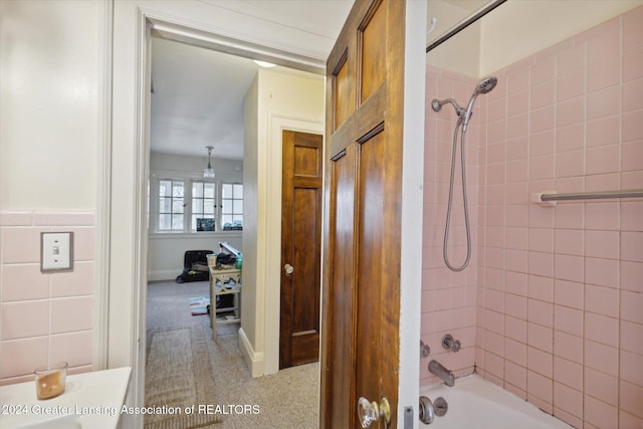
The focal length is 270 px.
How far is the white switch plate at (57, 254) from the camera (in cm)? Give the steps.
Opposite edges: (57, 232), (57, 270)
Physical size ≈ 13.0 cm
Size in pixels = 270 - 232 = 38 px
Depth = focal length · physical size / size in pixels = 270 · 13.0 / 38 = 92.4 cm
